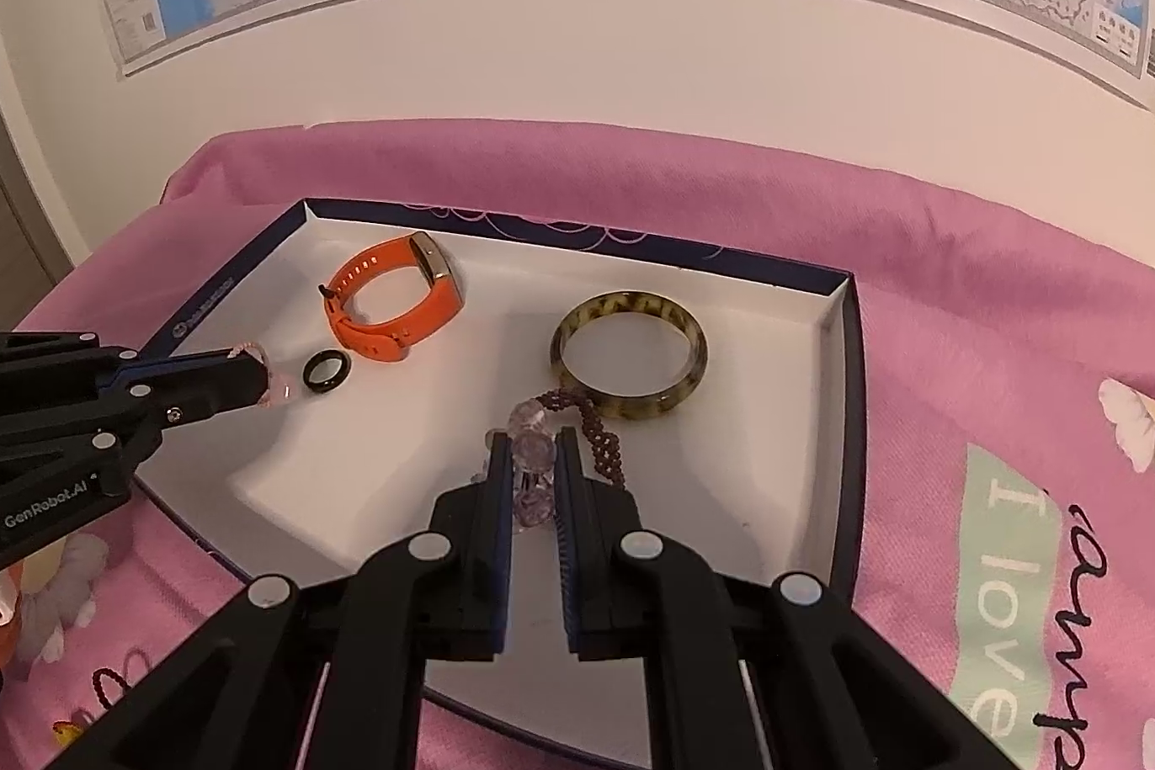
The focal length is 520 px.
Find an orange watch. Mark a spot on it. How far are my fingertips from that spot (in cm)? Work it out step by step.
Where the fingertips would meet: pixel (533, 463), depth ≈ 12.9 cm
Orange watch: pixel (383, 341), depth ≈ 21.4 cm
Forward = object depth - fingertip depth = 21.4 - 12.9 = 8.5 cm
Right of the fingertips ≈ -6.3 cm
Down from the fingertips ≈ -2.8 cm
Distance = sqrt(forward^2 + right^2 + down^2) = sqrt(8.5^2 + (-6.3)^2 + (-2.8)^2) = 10.9 cm
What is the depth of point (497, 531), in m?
0.087
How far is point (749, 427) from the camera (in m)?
0.176
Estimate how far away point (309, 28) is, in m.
0.319
